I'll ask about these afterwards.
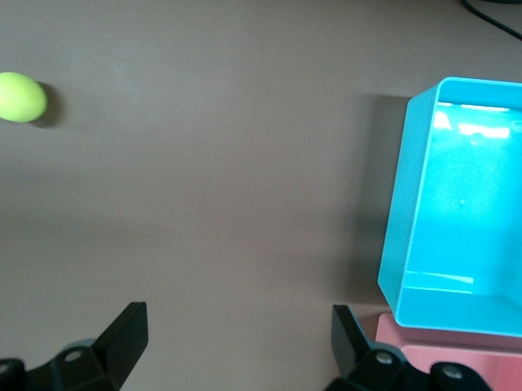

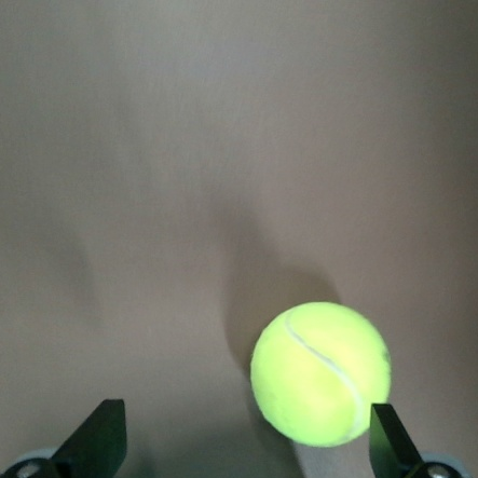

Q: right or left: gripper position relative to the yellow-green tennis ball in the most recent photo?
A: Left.
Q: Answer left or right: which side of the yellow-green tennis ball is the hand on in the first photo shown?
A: Right.
